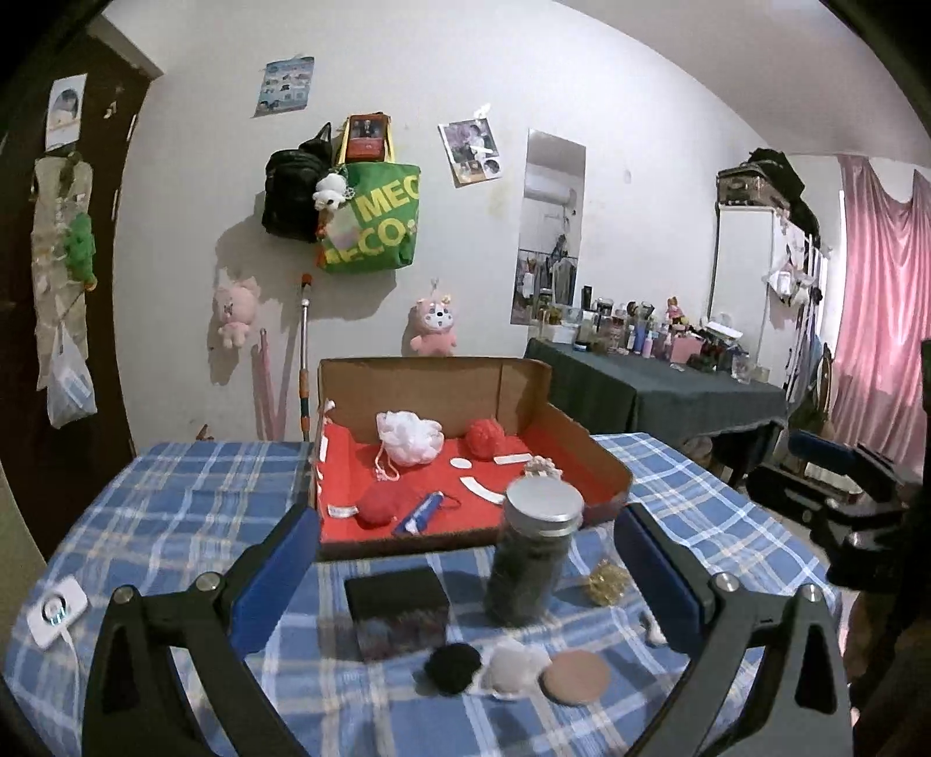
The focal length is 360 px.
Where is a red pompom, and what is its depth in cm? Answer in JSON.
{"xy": [486, 435], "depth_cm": 51.9}
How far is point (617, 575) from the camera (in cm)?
27.1
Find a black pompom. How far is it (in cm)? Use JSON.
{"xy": [451, 666], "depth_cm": 19.6}
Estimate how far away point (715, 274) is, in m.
1.655
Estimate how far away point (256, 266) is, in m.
1.082
